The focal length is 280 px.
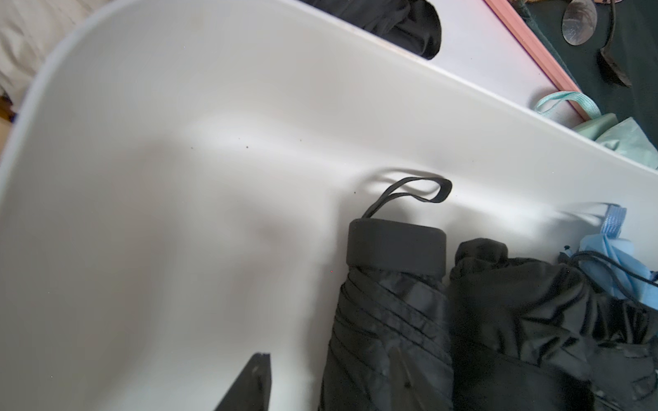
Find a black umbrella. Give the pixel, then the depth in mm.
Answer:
(390, 329), 124 mm

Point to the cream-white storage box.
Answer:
(240, 72)

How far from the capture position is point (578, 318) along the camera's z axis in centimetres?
12.4

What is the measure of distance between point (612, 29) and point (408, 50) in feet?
1.081

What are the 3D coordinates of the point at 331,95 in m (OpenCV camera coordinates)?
(0.001, -0.045, 0.121)

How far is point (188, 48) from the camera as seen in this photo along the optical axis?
0.302 feet

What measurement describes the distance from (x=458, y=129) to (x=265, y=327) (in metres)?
0.132

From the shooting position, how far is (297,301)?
0.485ft

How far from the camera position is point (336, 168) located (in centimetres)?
16.6

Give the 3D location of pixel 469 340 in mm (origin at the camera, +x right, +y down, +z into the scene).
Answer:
(72, 64, 141)

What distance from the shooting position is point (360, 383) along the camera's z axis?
117 mm

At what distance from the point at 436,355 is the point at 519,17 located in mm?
273

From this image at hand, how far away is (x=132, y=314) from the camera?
0.122 meters

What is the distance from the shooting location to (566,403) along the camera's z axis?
0.118 metres

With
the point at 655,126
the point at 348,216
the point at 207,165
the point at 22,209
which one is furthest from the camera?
the point at 655,126

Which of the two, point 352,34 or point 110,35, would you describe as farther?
point 352,34

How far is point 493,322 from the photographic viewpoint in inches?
5.31

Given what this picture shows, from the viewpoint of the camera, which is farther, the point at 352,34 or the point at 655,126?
the point at 655,126

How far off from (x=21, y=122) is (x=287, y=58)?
0.248 feet
